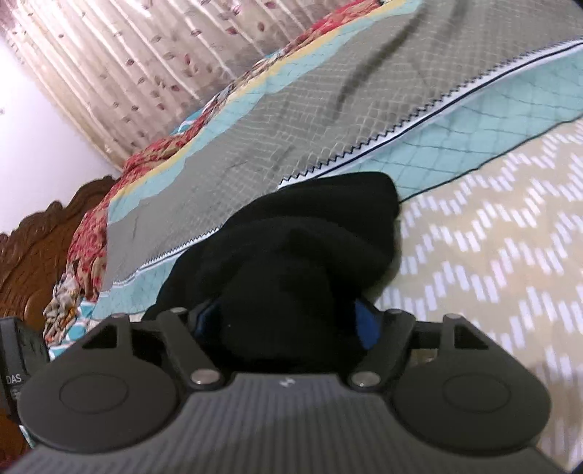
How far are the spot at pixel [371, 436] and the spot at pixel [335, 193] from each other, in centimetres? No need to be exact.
~15cm

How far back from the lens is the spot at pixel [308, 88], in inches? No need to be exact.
~16in

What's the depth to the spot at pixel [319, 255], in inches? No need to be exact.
~5in

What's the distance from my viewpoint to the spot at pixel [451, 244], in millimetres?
~158mm

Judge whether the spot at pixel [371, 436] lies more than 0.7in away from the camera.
Yep

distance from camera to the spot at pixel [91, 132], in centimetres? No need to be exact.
~126cm

